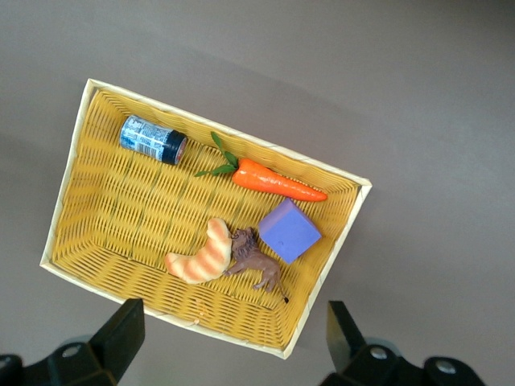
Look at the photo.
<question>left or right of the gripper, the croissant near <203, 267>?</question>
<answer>Left</answer>
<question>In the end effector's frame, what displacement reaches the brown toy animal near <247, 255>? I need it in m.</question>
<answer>Left by 0.005 m, down by 0.067 m, forward by 0.300 m</answer>
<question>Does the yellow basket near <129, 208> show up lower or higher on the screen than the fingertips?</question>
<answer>Higher</answer>
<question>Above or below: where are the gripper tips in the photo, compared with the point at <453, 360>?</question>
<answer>Above</answer>
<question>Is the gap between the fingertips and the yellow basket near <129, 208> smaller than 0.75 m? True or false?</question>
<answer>True</answer>
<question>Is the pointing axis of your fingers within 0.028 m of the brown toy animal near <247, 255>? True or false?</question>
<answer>False</answer>
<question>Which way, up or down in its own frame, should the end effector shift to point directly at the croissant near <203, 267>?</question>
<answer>Down</answer>
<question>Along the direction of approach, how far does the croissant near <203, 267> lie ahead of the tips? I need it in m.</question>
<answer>Roughly 0.297 m</answer>
